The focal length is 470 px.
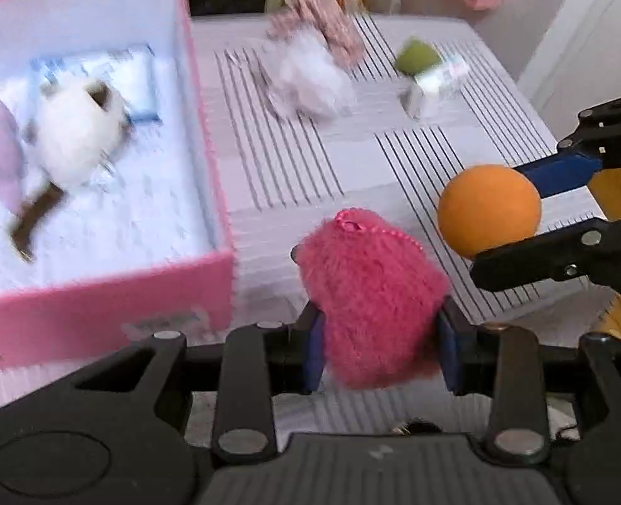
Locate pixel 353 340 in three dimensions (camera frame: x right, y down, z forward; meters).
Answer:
(0.013, 0.027, 0.143)

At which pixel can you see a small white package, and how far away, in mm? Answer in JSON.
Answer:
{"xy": [433, 84], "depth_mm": 421}

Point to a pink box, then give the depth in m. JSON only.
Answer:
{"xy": [58, 317], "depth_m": 0.220}

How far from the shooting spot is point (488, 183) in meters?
0.17

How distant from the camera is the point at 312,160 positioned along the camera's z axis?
0.40 meters

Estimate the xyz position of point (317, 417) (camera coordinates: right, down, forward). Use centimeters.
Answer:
(0.2, 10.8, 29.5)

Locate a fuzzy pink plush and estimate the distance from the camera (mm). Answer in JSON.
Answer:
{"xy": [373, 298], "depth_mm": 143}

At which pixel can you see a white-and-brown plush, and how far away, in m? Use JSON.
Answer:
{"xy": [77, 134], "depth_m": 0.301}

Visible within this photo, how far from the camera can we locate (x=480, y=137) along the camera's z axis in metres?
0.45

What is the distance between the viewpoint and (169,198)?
1.160 ft

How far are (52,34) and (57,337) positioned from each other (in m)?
0.28

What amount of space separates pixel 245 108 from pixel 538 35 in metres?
0.78

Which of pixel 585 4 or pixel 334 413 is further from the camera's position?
pixel 585 4

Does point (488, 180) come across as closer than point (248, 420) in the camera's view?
No

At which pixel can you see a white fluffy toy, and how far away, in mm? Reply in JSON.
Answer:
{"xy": [310, 77], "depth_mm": 381}

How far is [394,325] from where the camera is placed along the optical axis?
0.14 metres

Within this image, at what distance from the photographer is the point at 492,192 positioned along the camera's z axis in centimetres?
16.9

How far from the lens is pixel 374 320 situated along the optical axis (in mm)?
142

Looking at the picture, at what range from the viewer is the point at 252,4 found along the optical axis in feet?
3.23

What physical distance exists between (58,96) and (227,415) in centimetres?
30.9

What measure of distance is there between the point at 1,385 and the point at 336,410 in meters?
0.23

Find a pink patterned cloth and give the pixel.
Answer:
(323,21)
